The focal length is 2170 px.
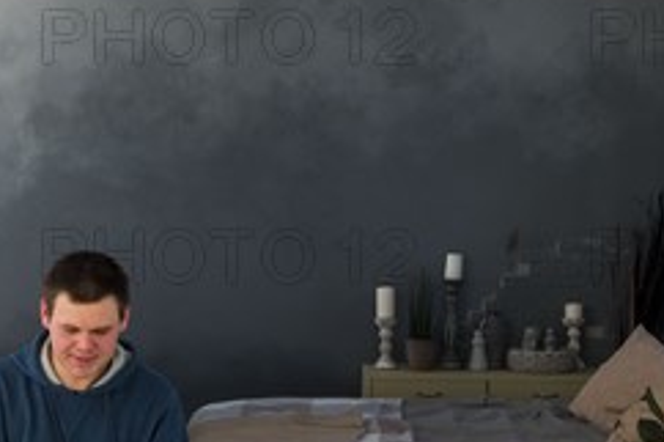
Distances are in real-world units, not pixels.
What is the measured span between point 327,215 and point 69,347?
529cm

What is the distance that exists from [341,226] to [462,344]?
30.9 inches

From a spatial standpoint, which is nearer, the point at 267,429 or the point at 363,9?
the point at 267,429

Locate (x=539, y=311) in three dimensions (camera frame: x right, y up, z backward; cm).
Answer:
(97, -42, -1015)

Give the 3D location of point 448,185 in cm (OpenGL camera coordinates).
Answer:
(54, 16, -1010)

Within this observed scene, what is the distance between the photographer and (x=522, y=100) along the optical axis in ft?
33.1

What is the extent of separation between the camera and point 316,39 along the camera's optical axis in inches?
395

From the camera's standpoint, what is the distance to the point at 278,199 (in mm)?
10118

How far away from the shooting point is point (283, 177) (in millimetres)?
10100

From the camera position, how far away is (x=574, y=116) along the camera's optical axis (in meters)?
10.1

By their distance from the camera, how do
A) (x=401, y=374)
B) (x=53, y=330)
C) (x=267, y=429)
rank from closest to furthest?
1. (x=53, y=330)
2. (x=267, y=429)
3. (x=401, y=374)

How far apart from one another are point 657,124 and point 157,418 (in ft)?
18.1

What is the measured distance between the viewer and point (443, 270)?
33.1 feet

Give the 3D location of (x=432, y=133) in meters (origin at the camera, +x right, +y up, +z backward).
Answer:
(0.46, 0.40, -10.07)

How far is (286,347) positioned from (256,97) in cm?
118

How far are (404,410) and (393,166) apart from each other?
1.86 meters

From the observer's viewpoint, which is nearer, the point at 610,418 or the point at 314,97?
the point at 610,418

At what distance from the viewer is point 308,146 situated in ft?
33.1

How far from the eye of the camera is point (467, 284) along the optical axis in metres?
10.1

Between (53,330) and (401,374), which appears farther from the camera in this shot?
(401,374)

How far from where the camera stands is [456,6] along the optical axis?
10.0m

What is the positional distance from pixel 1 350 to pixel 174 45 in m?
1.65

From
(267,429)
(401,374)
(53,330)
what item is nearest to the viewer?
(53,330)
